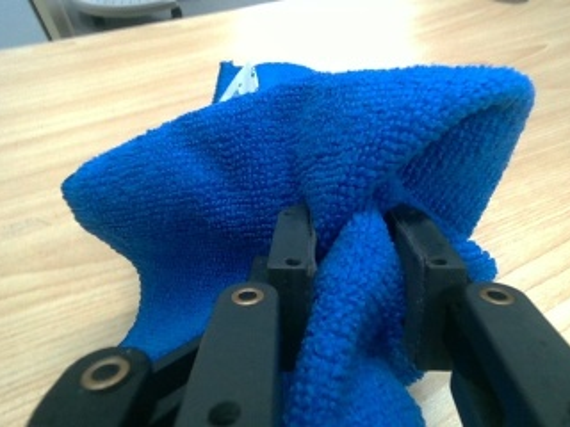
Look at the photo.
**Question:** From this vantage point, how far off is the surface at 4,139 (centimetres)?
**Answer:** It's 24.2 cm away.

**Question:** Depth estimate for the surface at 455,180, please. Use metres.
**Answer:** Roughly 0.095 m.

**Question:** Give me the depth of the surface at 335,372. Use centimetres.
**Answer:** 6.7 cm.

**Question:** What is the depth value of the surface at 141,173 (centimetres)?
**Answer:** Around 10.1 cm.

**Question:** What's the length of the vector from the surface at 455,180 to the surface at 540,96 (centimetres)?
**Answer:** Estimated: 23.0 cm.

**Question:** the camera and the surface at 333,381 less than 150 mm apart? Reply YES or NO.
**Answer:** YES

